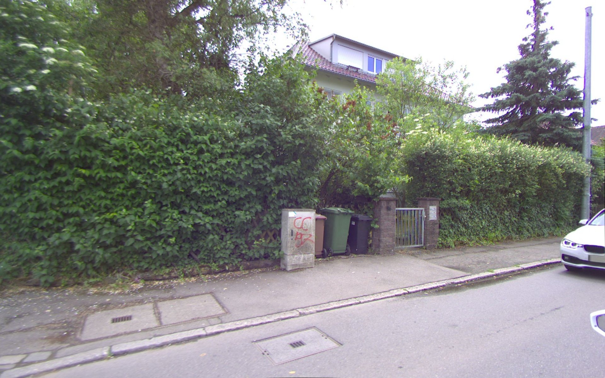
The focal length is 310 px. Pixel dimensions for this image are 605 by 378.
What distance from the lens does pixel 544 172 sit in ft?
36.8

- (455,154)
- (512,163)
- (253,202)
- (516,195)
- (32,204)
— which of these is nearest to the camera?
(32,204)

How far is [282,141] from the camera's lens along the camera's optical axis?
5.99m

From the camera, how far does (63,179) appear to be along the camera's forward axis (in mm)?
4513

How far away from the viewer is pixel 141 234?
16.3 feet

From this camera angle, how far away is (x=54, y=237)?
4415mm

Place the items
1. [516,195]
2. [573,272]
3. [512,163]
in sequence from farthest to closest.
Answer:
[516,195] → [512,163] → [573,272]

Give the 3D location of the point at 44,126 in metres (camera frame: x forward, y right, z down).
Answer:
(4.34, -3.64, -0.87)

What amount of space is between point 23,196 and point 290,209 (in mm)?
4030

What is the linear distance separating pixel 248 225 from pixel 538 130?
1392 centimetres

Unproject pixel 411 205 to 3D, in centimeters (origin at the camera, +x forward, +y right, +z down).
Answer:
(932, 322, 40)

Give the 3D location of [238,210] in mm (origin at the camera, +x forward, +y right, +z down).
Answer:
(5648, -1211, 343)

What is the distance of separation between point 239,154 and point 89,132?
7.23 feet

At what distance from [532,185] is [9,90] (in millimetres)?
13741

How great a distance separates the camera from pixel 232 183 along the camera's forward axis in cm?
565

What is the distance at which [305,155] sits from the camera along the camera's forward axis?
6.61 m

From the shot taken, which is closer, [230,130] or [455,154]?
[230,130]

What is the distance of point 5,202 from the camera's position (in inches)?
173

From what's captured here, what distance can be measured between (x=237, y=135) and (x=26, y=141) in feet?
9.87

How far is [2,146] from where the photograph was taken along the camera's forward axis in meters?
4.29

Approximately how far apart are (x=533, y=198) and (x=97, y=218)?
13588 mm

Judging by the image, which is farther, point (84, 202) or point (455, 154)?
point (455, 154)

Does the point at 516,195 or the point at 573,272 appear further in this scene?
the point at 516,195
